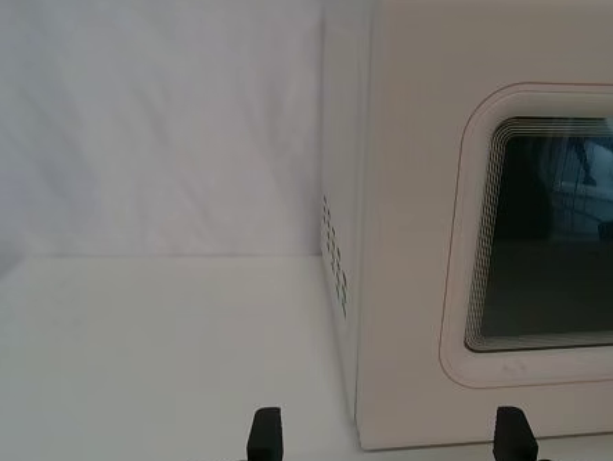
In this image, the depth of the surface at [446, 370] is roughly 283 mm.
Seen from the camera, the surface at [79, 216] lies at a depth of 557 mm.
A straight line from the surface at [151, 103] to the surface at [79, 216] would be 136 mm long.
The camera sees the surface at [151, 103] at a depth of 516 mm.
